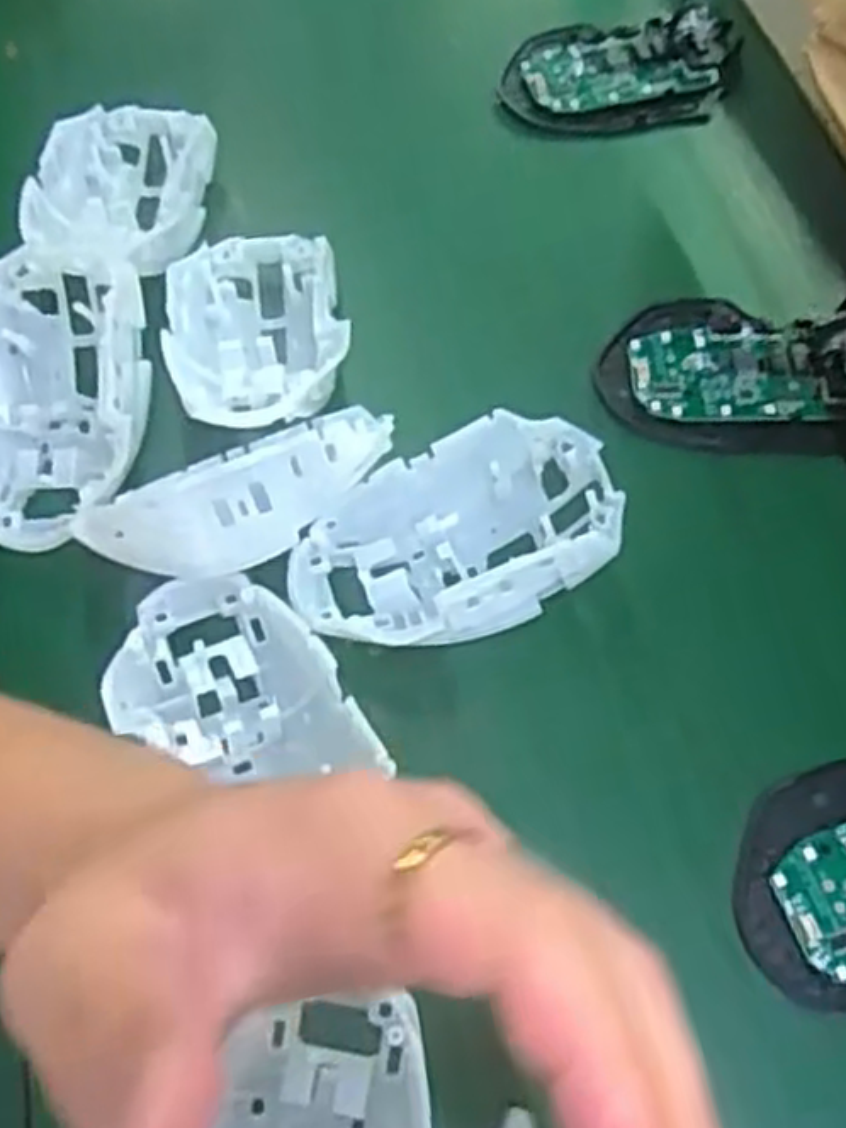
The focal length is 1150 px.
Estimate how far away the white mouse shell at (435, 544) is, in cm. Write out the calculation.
Endpoints: (295, 610), (605, 459)
Physical span ≈ 12.1 cm
Span in the image = √((605 - 295)² + (610 - 459)²) = 345 px
Distance from the camera = focal length · physical span / span in the image = 1150 · 12.1 / 345 = 40.3 cm
